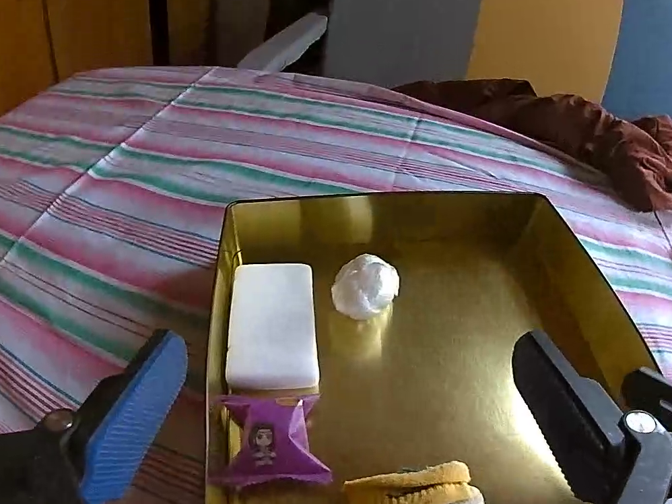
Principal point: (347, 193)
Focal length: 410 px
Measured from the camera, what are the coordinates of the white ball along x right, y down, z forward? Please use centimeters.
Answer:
(1.1, 5.3, 26.9)
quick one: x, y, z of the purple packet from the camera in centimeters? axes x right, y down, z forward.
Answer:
(-4.0, 11.6, 18.5)
